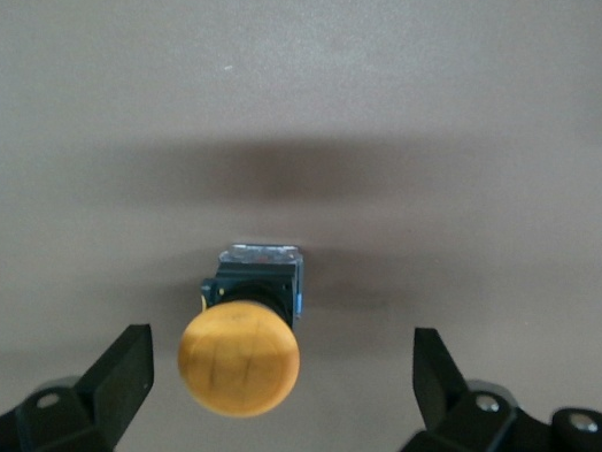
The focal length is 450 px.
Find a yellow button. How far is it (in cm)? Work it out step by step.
Position in the image: (238, 351)
Edges: (178, 359), (299, 359)
Size in the image = 299 - 178 = 121 px
Physical size ≈ 3.8 cm
Distance = focal length * physical size / size in the image = 450 * 3.8 / 121 = 14.1 cm
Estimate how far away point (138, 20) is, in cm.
19.6
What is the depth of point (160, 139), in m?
0.205
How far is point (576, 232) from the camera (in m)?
0.216
